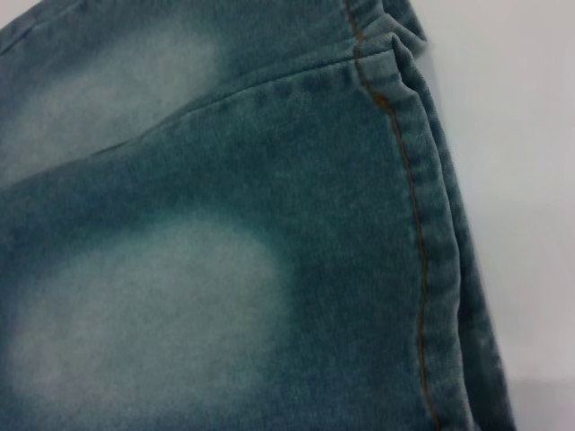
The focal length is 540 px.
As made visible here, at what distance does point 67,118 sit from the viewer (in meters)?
0.339

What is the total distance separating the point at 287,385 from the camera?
233 millimetres

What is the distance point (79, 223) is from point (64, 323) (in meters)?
0.055

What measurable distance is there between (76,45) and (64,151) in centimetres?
7.4

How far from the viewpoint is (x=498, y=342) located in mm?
203

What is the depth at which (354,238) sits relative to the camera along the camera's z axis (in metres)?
0.235

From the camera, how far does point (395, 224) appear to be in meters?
0.229

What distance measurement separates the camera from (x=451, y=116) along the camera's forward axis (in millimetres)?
230

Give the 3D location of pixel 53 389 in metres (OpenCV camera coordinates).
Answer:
(-0.126, 0.091, 0.289)

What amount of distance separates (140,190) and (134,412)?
11.0 centimetres

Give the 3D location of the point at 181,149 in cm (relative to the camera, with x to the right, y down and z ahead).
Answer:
(-5.7, -3.4, 27.6)

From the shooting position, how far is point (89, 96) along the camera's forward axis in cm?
33.6

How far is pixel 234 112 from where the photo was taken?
266mm

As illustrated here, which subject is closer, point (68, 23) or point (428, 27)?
point (428, 27)

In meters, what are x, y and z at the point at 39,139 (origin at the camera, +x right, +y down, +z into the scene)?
(-0.161, -0.049, 0.347)

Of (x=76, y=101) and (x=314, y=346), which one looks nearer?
(x=314, y=346)

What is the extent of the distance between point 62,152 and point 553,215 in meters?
0.273

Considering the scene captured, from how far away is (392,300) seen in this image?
0.224 meters

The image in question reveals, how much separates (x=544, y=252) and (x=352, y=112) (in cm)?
10.0

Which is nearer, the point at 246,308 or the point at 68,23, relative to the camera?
the point at 246,308

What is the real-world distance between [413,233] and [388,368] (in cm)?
5.6
